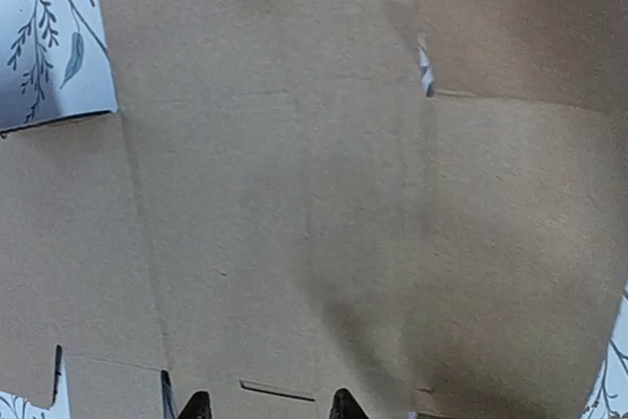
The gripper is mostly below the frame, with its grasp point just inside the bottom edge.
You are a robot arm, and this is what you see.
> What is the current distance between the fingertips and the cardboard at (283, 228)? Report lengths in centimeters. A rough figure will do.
7
